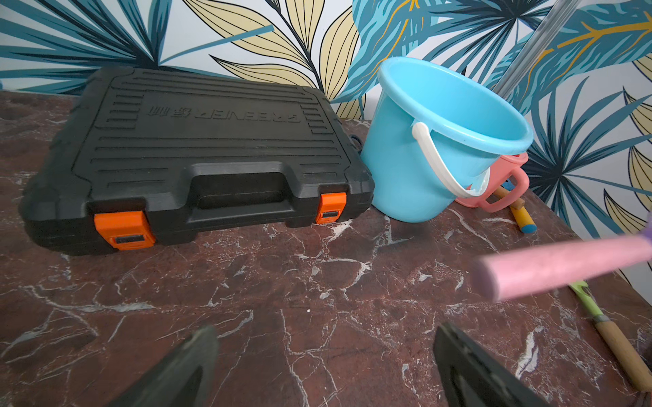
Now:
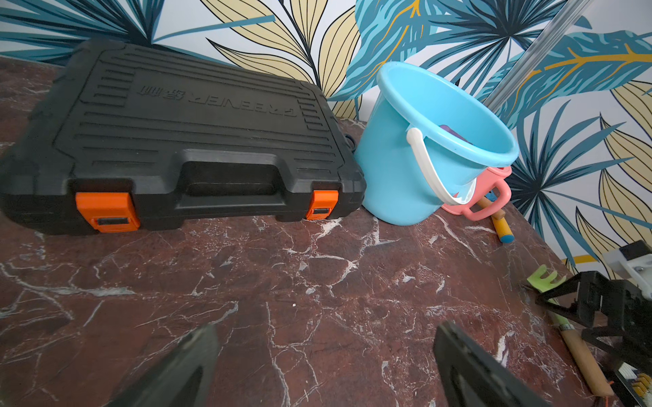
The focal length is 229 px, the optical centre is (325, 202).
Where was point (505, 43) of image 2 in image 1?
[511, 26]
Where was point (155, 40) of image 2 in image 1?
[161, 62]
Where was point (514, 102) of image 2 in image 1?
[526, 85]
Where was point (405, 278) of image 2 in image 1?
[422, 276]
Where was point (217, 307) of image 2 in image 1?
[233, 317]
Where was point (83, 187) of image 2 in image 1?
[100, 208]
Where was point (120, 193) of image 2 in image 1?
[134, 212]
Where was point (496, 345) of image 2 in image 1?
[524, 342]
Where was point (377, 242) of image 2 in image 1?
[390, 242]
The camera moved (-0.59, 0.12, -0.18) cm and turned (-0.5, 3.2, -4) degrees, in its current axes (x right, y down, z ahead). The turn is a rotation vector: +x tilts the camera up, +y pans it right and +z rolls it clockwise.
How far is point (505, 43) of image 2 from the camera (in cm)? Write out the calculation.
In image 1: (511, 26)
Lens distortion: small, but non-square pixels can throw off triangulation
Depth by eye ≈ 59.7 cm
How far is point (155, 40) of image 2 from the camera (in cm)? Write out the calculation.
In image 1: (161, 62)
Lens distortion: small, but non-square pixels can throw off triangulation
Depth by eye ≈ 40.3 cm
